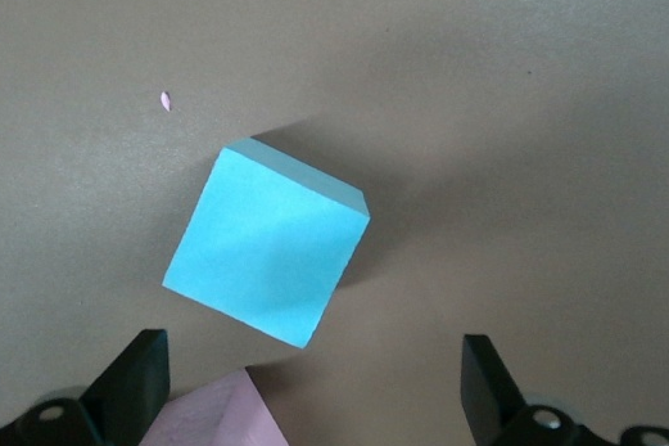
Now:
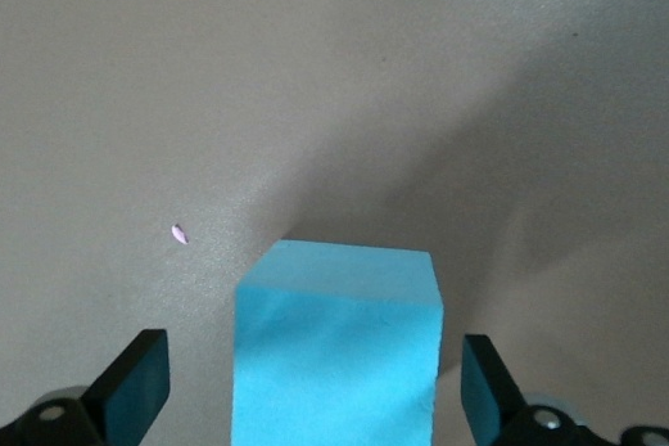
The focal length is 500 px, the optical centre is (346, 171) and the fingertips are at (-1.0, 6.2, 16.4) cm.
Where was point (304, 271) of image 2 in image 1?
[272, 160]
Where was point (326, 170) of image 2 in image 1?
[309, 97]
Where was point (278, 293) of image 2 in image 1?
[253, 164]
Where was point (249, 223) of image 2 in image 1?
[229, 114]
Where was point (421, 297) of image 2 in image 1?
[355, 207]
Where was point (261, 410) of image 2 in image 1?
[202, 248]
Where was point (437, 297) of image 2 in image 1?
[366, 211]
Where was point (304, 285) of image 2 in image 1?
[273, 167]
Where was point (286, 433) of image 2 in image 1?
[216, 272]
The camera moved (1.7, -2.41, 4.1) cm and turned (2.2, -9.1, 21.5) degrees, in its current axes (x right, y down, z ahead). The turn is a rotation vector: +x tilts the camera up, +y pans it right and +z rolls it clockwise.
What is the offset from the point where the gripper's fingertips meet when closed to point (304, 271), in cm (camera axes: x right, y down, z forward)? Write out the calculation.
Match in image 1: (272, 160)
Lens distortion: small
With the camera's turn undone = (272, 160) rotated by (-2.2, 9.1, -21.5) degrees = (355, 192)
Parallax in y = 192 − 271 = -79 px
Pixels from centre = 192 − 171 = 21 px
Depth = (focal length × move down − pixels from centre × move ahead) ÷ parallax = (500 × (-2.41) − 21 × 4.1) ÷ (-79) = (-1205 − 86.1) ÷ (-79) = -1291.1 ÷ (-79) = 16.3 cm
Right of the camera = (x − centre x) × depth ÷ focal length = (304 − 346) × 16.3 ÷ 500 = -1.4 cm
Down from the camera = (y − centre y) × depth ÷ focal length = (271 − 171) × 16.3 ÷ 500 = 3.3 cm
Offset = (right, down, depth) − fingertips = (-1.4, 3.3, 16.3) − (-1.0, 6.2, 16.4) = (-0.4, -2.9, -0.1) cm
Would closing now pinch that exact spot? no
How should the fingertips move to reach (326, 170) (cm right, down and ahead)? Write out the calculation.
Match in image 1: (309, 97)
Lens distortion: small
With the camera's turn undone = (309, 97) rotated by (-2.2, 9.1, -21.5) degrees = (366, 120)
Parallax in y = 120 − 170 = -50 px
Pixels from centre = 120 − 171 = -51 px
Depth = (focal length × move down − pixels from centre × move ahead) ÷ parallax = (500 × (-2.41) − (-51) × 4.1) ÷ (-50) = (-1205 − (-209.1)) ÷ (-50) = -995.9 ÷ (-50) = 19.9 cm
Right of the camera = (x − centre x) × depth ÷ focal length = (326 − 346) × 19.9 ÷ 500 = -0.8 cm
Down from the camera = (y − centre y) × depth ÷ focal length = (170 − 171) × 19.9 ÷ 500 = 0.0 cm
Offset = (right, down, depth) − fingertips = (-0.8, 0.0, 19.9) − (-1.0, 6.2, 16.4) = (0.2, -6.2, 3.5) cm
Would closing now pinch that exact spot? no
